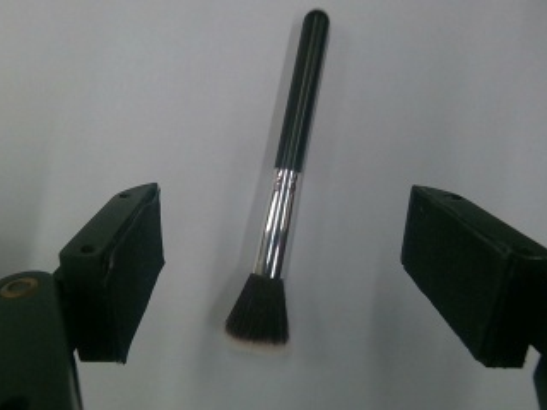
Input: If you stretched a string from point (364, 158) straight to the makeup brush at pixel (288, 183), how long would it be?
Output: about 3.7cm
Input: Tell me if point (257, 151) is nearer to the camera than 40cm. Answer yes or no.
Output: yes
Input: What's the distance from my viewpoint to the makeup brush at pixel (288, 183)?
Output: about 16.5cm
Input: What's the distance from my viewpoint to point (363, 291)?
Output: about 16.9cm
